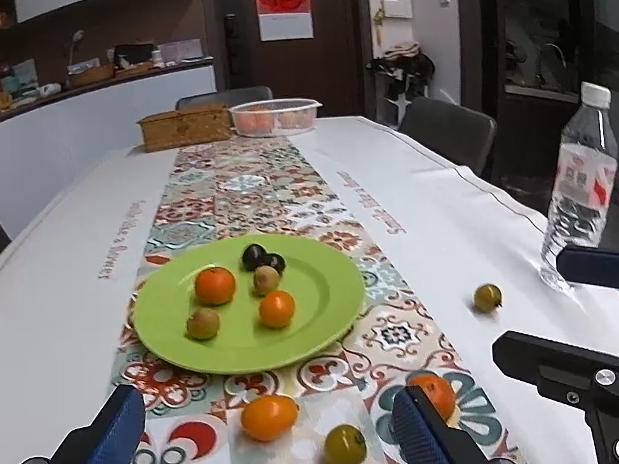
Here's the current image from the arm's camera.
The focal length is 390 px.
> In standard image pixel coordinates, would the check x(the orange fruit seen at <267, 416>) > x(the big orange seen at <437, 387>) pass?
no
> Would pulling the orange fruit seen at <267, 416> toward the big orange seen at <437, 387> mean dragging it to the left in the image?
no
